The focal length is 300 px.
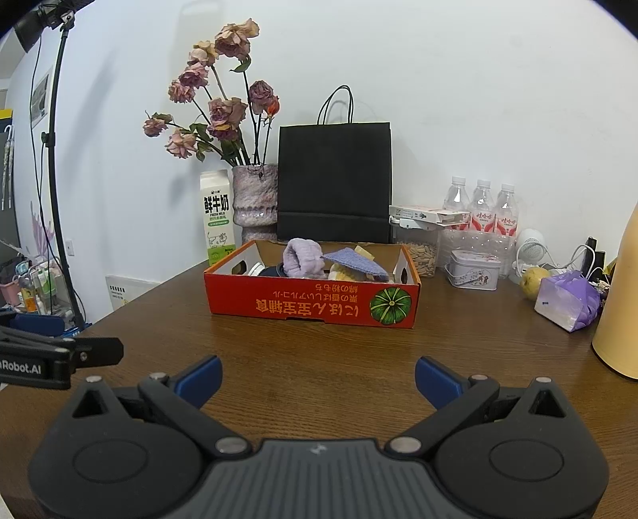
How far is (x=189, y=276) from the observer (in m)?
0.642

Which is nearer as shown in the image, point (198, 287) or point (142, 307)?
point (142, 307)

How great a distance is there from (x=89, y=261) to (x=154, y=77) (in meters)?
0.946

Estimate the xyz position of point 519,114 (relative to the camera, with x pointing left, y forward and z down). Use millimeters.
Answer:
(-476, 496, -415)

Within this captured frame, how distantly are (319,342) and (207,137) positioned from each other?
576 millimetres

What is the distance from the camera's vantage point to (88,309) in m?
1.311

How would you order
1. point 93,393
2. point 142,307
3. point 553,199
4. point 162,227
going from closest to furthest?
point 93,393 < point 142,307 < point 553,199 < point 162,227

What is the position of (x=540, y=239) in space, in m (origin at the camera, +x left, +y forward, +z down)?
(-0.505, 0.533, -0.112)

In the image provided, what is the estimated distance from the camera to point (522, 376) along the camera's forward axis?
0.298 metres

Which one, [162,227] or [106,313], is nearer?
[162,227]

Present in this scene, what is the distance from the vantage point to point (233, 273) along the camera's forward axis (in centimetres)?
53.9

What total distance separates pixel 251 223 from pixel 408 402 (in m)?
0.535

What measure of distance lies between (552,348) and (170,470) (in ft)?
1.602

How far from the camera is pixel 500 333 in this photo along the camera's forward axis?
0.394 meters

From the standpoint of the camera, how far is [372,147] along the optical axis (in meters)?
0.540

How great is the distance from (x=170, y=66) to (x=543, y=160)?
114.1 centimetres

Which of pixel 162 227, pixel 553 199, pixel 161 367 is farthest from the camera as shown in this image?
pixel 162 227

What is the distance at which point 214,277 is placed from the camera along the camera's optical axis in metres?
0.435

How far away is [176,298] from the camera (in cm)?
52.7

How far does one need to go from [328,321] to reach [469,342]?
8.25 inches

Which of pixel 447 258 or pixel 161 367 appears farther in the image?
pixel 447 258

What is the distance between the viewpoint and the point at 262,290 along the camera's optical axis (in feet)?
1.410

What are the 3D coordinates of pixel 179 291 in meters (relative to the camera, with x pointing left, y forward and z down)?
(0.287, 0.559, 0.006)
